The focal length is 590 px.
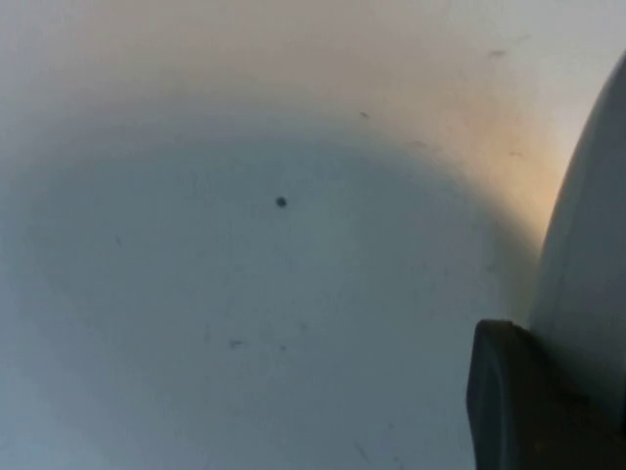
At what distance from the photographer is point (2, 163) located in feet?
0.589

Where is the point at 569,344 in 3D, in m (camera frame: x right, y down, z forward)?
(0.044, 0.018, 0.104)

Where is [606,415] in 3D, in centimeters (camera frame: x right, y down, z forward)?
(4.5, 2.7, 9.3)

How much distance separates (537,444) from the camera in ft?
0.254

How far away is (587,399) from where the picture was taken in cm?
9.7

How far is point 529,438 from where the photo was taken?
0.259 ft

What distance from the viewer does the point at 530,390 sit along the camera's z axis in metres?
0.091

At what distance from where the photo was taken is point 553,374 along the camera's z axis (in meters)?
0.100

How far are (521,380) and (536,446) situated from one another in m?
0.018

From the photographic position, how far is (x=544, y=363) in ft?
0.339

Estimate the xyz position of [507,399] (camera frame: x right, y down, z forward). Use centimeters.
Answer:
(2.9, 2.4, 9.0)

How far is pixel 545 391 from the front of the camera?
91mm

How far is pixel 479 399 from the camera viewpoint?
0.366 feet
